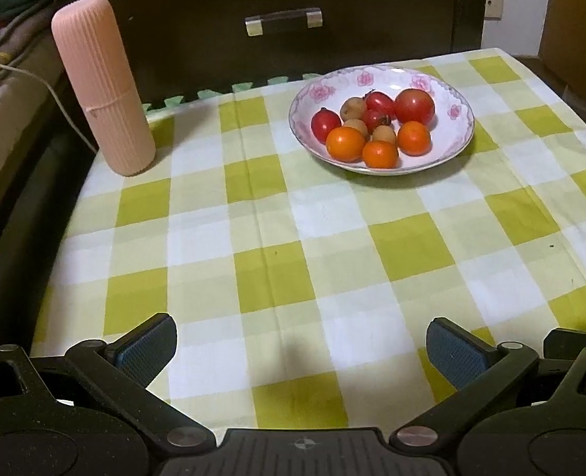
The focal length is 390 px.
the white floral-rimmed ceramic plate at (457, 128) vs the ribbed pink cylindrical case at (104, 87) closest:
the ribbed pink cylindrical case
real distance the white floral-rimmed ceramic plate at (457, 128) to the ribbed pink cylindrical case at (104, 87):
34.1 cm
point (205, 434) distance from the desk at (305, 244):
25.8 cm
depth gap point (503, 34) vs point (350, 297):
55.0 cm
